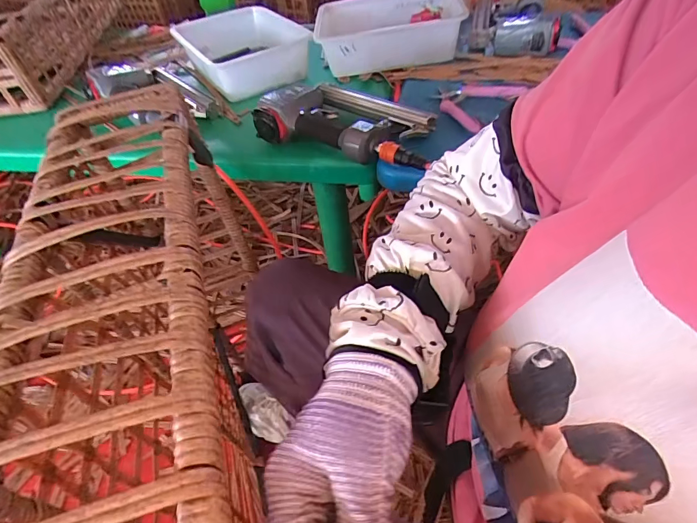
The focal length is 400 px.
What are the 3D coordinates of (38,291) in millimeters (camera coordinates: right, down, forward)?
(-195, 19, 254)

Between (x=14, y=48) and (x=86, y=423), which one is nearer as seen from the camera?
(x=86, y=423)

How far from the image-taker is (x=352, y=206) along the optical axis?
120.6cm

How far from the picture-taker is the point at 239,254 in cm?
66.4

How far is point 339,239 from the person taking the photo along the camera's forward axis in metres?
0.882

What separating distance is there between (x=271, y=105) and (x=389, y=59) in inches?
10.31

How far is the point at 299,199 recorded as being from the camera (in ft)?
4.022

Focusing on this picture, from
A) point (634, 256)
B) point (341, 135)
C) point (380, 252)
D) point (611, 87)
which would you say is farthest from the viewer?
point (341, 135)

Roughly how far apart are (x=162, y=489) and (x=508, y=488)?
7.23 inches

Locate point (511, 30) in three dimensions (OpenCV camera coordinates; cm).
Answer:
(28.1, -39.8, 69.5)

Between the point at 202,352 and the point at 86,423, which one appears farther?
the point at 202,352

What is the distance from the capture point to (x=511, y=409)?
22.4cm

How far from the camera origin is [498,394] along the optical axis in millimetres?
235

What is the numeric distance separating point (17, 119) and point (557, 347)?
94.4 cm

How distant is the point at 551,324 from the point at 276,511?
15.9cm

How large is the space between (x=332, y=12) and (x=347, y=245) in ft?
1.538

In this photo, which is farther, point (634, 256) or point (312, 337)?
point (312, 337)

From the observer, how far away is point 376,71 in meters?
0.742

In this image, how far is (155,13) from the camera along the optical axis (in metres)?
1.775

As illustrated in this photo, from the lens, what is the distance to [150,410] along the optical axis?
0.194 metres

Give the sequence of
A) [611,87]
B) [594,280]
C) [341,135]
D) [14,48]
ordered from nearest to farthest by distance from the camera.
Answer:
[594,280], [611,87], [341,135], [14,48]

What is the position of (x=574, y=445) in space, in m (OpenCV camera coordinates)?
(0.105, 0.086, 0.189)

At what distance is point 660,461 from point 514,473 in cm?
8.5
